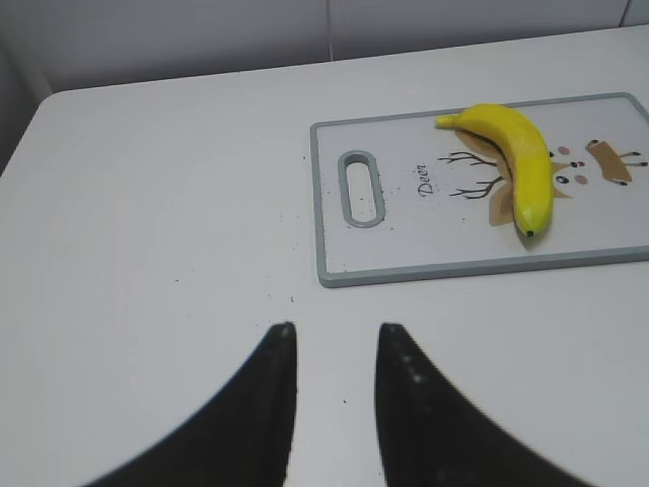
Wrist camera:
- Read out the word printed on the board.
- Deer
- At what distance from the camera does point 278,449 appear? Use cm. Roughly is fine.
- 9 centimetres
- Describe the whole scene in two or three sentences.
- A yellow banana lies on a white board with a grey rim and a handle slot, resting on a white tabletop. The board has a brown and black printed design, partly covered by the banana. Two dark, blurry gripper fingers reach in from the bottom of the view, and the rest of the table is empty.
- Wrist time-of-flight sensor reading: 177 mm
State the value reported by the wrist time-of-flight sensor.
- 177 mm
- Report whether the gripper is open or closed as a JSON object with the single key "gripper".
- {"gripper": "open"}
